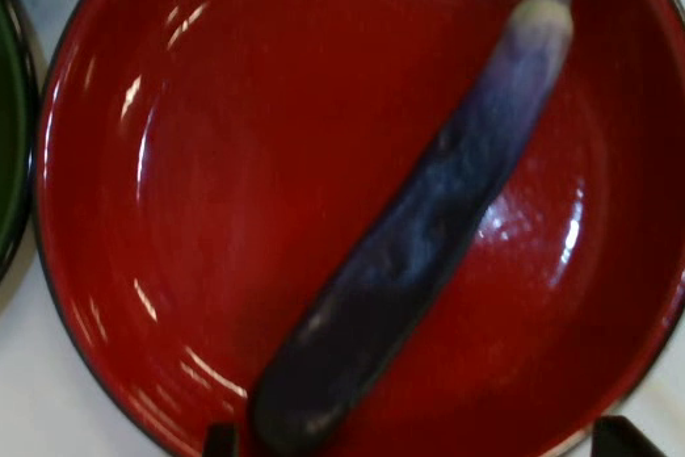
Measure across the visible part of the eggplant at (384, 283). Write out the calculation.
Actual size: about 18.7 cm
Endpoints: (267, 452), (571, 16)
Size in the image = sqrt((571 - 267)^2 + (452 - 16)^2) = 532 px
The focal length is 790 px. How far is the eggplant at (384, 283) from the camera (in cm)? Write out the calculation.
Depth = focal length * actual size / size in the image = 790 * 18.7 / 532 = 27.8 cm
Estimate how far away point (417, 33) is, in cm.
31.2
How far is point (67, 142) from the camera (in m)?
0.309
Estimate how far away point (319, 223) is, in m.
0.323
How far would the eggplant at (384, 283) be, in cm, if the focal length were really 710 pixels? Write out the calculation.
Depth = focal length * actual size / size in the image = 710 * 18.7 / 532 = 25.0 cm
